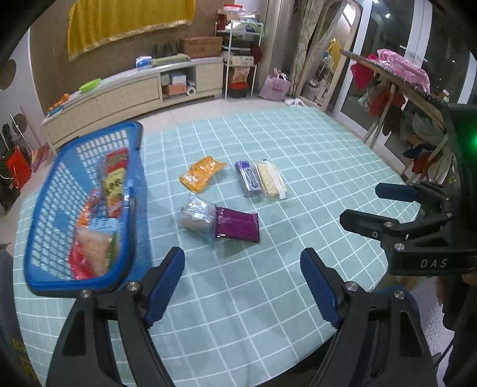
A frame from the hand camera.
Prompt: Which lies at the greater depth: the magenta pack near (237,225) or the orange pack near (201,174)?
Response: The orange pack, by depth.

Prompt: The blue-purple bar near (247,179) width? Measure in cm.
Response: My estimate is 3.4 cm.

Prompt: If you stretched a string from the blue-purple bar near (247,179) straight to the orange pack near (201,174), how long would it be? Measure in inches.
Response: They're about 3.5 in apart.

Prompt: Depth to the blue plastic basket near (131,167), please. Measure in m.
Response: The blue plastic basket near (131,167) sits about 0.179 m away.

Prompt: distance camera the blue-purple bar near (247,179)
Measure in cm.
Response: About 32.7 cm from the camera.

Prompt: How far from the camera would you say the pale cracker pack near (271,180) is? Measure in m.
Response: Around 0.337 m.

